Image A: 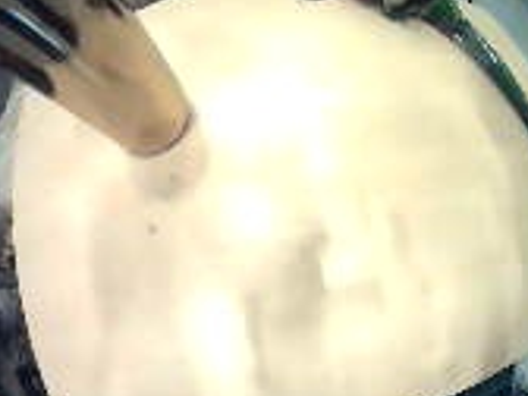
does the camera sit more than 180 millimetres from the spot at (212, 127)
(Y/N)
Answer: Y
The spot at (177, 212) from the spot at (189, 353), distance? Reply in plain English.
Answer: Approximately 169 millimetres.
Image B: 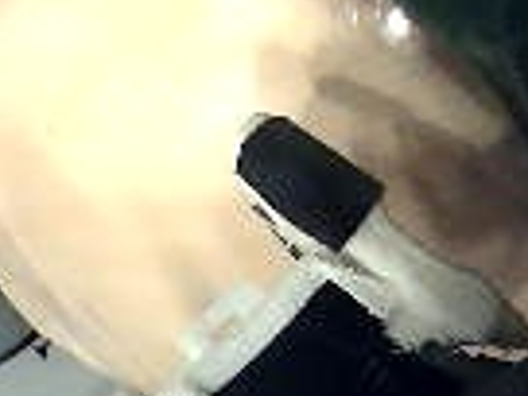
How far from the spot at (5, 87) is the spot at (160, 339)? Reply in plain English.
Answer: Looks like 229 millimetres.
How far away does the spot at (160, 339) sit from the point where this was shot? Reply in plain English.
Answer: Roughly 236 millimetres.
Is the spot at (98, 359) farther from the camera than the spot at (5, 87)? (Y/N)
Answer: Y
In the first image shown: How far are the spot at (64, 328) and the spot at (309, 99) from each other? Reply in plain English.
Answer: Roughly 461 millimetres in a straight line.
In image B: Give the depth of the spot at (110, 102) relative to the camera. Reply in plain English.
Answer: The spot at (110, 102) sits about 107 millimetres away.
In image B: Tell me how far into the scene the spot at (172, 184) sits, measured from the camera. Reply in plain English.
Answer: Looks like 124 millimetres.
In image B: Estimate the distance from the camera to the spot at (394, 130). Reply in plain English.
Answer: About 85 millimetres.
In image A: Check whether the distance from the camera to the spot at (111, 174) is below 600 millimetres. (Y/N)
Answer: Y
